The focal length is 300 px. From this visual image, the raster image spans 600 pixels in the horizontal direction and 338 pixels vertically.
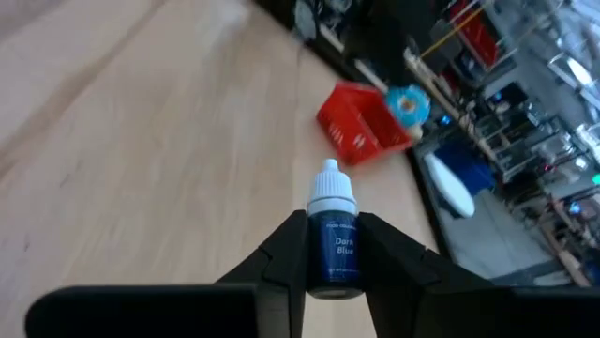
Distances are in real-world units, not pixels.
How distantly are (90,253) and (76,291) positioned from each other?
0.154 m

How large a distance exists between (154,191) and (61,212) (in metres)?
0.053

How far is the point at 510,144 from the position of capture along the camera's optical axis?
4.324 metres

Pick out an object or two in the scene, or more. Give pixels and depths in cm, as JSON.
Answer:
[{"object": "small dark blue dropper bottle", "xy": [334, 246], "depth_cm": 9.1}, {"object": "white cap", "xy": [332, 185], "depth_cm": 10.5}]

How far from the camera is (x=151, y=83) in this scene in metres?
0.253

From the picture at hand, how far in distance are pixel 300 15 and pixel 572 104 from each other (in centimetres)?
486.1

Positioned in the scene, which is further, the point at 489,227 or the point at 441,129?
the point at 489,227

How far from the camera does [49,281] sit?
14.1 centimetres

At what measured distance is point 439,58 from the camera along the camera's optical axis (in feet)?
9.085

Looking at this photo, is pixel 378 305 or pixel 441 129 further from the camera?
pixel 441 129

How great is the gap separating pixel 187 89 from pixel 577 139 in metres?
5.240

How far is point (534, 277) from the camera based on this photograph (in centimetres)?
216.6

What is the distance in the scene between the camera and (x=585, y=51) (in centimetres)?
369.3

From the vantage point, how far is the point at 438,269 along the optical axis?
0.210 ft

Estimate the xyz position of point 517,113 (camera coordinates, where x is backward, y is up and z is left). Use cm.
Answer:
(-417.2, 79.3, -300.1)

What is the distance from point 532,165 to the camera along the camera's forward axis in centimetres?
427.0

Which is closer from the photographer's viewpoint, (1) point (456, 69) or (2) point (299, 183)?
(2) point (299, 183)

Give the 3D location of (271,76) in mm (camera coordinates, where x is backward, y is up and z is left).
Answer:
(-407, 126, 42)
